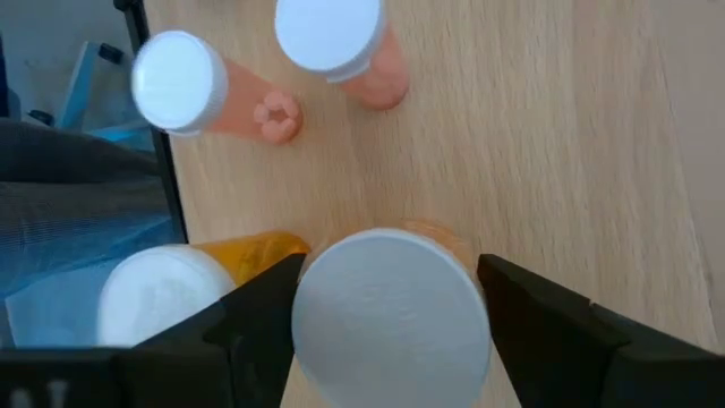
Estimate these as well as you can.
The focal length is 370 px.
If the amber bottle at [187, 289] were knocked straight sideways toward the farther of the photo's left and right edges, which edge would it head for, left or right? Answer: right
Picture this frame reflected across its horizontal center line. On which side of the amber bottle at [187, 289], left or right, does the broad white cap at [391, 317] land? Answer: right
